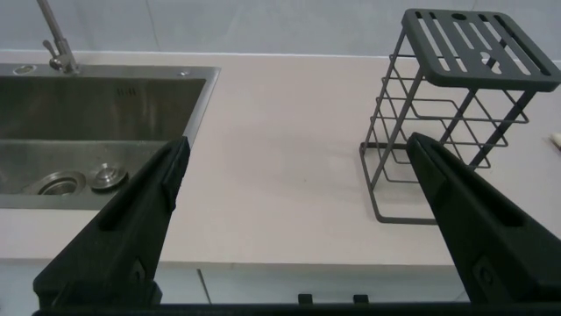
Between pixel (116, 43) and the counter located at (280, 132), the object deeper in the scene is pixel (116, 43).
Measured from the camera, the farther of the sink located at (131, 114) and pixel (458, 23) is the sink located at (131, 114).
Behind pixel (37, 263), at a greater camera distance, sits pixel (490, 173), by 11.0 centimeters.
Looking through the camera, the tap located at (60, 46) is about 61.5 centimeters away.
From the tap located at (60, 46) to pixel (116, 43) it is 13.8 centimeters.
